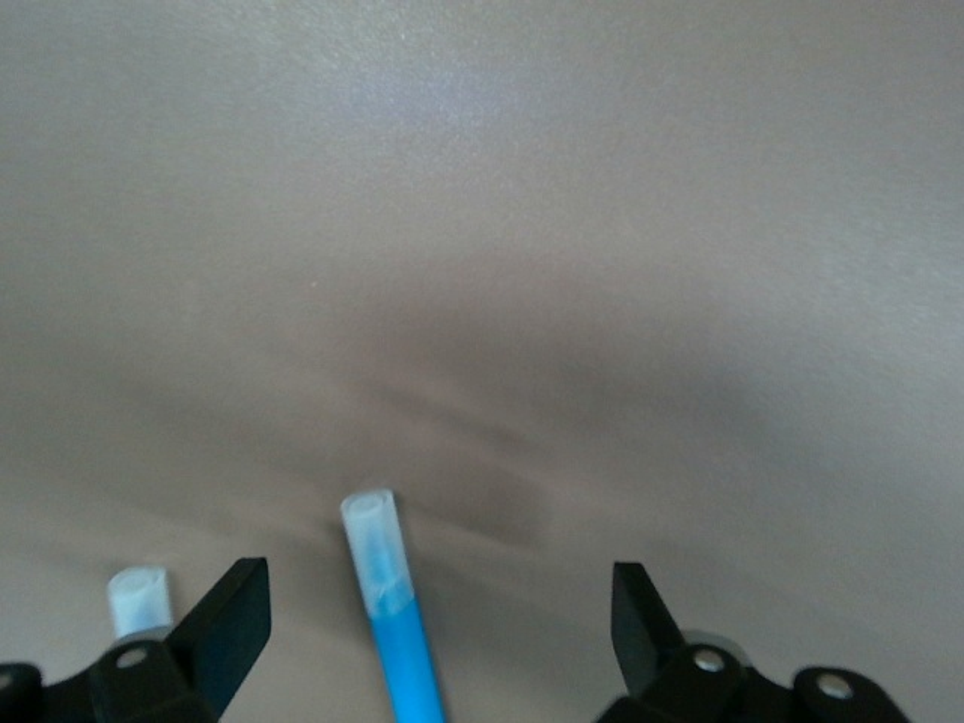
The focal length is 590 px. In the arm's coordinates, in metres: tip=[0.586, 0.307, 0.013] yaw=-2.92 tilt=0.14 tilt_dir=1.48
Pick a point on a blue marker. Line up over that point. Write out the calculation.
Blue marker: at (369, 512)
Where the gripper would land: (452, 543)
Gap right in the image: about -0.024 m
Gap up in the image: about 0.013 m
Image right, in the arm's axes = (cos(yaw), sin(yaw)) = (cos(-2.92), sin(-2.92)) = (-0.976, -0.220)
Image up, in the arm's axes = (-sin(yaw), cos(yaw)) = (0.220, -0.976)
Move = gap right * image right + gap up * image up = -0.024 * (-0.976, -0.220) + 0.013 * (0.220, -0.976) = (0.026, -0.007) m
New position = tip + move = (0.586, 0.307) + (0.026, -0.007) = (0.612, 0.300) m
Distance to move = sqrt(0.026^2 + (-0.007)^2) = 0.027 m
Lined up before moving (within 0.02 m)? 0.027 >= 0.02, so no
